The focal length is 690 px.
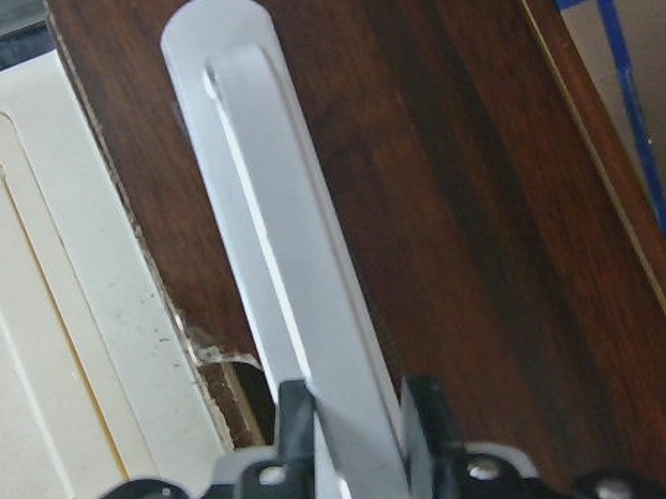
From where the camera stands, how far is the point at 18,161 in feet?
0.902

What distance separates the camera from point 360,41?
183 millimetres

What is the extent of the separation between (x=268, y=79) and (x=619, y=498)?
0.330 ft

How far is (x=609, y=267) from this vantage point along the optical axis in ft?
0.974

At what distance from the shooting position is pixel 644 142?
0.288 metres

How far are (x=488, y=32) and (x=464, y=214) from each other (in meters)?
0.081

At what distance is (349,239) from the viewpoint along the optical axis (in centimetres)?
18.1

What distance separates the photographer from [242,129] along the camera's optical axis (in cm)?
14.2

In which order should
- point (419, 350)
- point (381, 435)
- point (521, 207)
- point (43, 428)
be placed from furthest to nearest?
point (521, 207) → point (43, 428) → point (419, 350) → point (381, 435)

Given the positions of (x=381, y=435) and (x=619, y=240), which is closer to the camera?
(x=381, y=435)

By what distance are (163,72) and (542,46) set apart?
0.627 feet

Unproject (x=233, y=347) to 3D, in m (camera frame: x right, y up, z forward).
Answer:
(-0.026, -0.025, 0.176)

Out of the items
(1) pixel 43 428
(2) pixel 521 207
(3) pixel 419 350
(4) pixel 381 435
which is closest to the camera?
(4) pixel 381 435

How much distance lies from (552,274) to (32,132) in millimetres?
224

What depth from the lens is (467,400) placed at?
190 mm

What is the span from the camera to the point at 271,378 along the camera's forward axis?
15.8cm

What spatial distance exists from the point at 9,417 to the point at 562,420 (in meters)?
0.224

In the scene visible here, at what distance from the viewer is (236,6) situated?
15.7 centimetres

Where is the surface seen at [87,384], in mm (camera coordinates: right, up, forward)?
(-98, -54, 271)

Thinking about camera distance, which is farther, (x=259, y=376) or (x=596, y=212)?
(x=596, y=212)

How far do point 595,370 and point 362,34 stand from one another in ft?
0.607

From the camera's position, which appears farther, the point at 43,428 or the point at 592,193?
the point at 592,193

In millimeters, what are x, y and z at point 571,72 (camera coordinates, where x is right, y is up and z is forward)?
(104, 78, 302)
